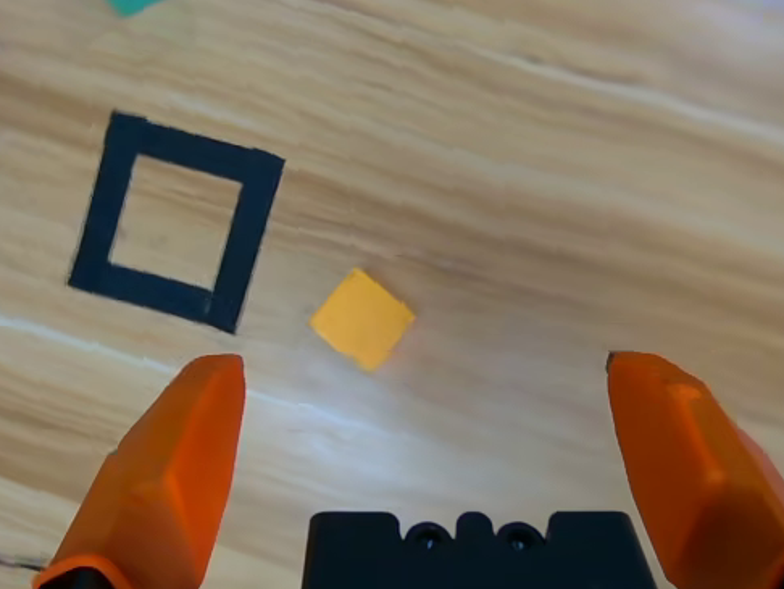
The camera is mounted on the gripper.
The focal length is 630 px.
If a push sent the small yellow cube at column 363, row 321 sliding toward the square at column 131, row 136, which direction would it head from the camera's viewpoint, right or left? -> Left
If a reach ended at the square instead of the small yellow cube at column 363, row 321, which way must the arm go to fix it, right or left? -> Right
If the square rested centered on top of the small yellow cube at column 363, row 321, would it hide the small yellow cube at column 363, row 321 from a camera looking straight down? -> Yes
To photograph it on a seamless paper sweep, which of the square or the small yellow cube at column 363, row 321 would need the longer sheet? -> The square
